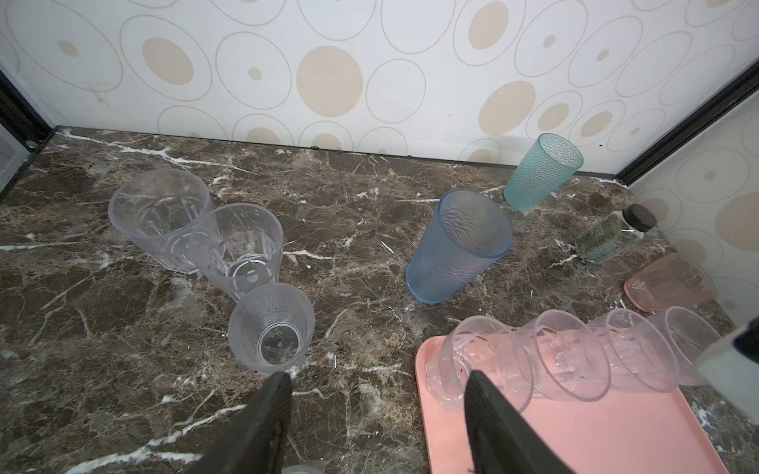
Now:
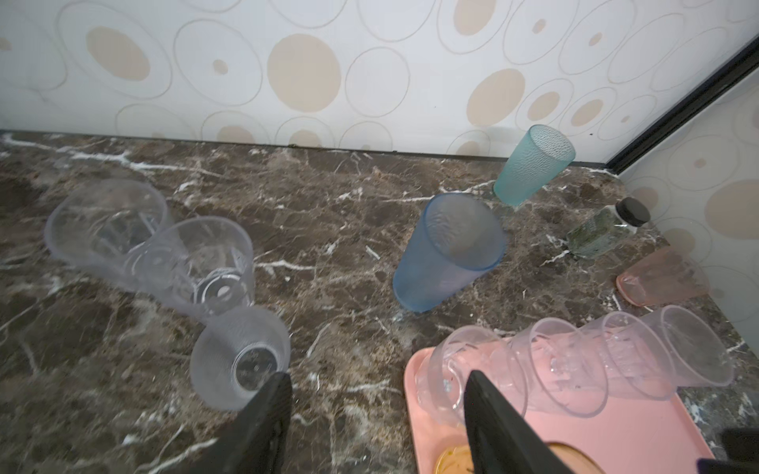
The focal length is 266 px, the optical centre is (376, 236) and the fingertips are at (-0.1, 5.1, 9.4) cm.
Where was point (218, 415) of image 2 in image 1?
[244, 384]
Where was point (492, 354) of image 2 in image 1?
[500, 346]
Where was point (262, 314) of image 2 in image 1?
[290, 292]
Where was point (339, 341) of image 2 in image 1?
[355, 325]
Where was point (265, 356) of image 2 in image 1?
[288, 334]
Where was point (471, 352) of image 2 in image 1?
[480, 344]
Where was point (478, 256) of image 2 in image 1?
[488, 249]
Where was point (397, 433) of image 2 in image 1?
[408, 413]
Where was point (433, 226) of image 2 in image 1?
[446, 221]
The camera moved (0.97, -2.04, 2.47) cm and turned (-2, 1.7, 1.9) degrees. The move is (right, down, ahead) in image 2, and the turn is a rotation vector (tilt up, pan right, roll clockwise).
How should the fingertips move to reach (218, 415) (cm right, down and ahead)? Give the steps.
Match in image 1: (244, 384)
Lens distortion: small
With the camera's turn undone = (244, 384) rotated by (2, -1.7, -1.9) degrees = (241, 379)
Shift in y = 379 − 415 = -36 px
Pixels from centre = 379 − 236 = 143 px
Depth = (focal length × move down − pixels from centre × move ahead) ÷ shift = (266 × (-2.04) − 143 × 2.47) ÷ (-36) = (-542.64 − 353.21) ÷ (-36) = -895.85 ÷ (-36) = 24.9 cm
Right of the camera ≈ -14.9 cm
Down from the camera ≈ 15.7 cm
Offset = (right, down, depth) − fingertips = (-14.9, 15.7, 24.9) − (-0.1, 5.1, 9.4) = (-14.8, 10.6, 15.5) cm
Would the fingertips close on that exact spot? no
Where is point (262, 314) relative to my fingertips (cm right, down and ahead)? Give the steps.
Match in image 1: (290, 292)
Lens distortion: small
With the camera's turn undone = (290, 292) rotated by (2, -1.7, -1.9) degrees = (284, 286)
Shift in y = 286 − 314 = -28 px
Pixels from centre = 286 − 236 = 50 px
Depth = (focal length × move down − pixels from centre × move ahead) ÷ shift = (266 × (-2.04) − 50 × 2.47) ÷ (-28) = (-542.64 − 123.5) ÷ (-28) = -666.14 ÷ (-28) = 23.8 cm
Right of the camera ≈ -10.2 cm
Down from the camera ≈ 6.5 cm
Offset = (right, down, depth) − fingertips = (-10.2, 6.5, 23.8) − (-0.1, 5.1, 9.4) = (-10.1, 1.4, 14.4) cm
Would the fingertips close on that exact spot? no
